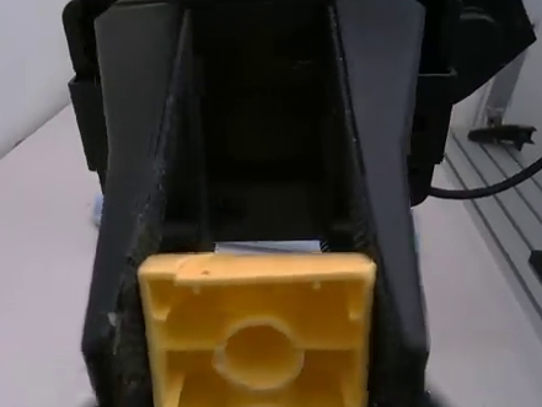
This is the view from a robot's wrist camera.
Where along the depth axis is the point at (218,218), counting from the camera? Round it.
About 14 cm

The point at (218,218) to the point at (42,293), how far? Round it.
About 39 cm

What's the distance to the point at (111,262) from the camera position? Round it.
About 7 cm

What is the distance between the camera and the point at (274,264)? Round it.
About 7 cm

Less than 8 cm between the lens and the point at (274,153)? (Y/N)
N

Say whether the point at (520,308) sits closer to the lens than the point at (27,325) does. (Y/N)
N

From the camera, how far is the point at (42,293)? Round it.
About 46 cm

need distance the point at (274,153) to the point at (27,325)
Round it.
About 38 cm

